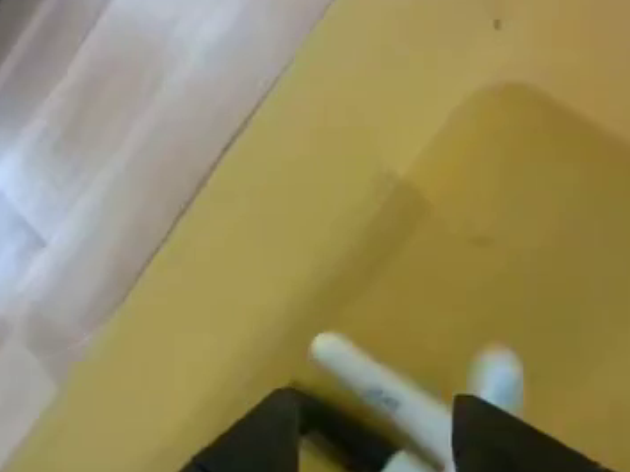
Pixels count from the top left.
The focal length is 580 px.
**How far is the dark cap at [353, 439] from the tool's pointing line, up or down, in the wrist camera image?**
3.7 cm down

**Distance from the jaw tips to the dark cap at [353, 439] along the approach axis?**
Approximately 5.3 cm

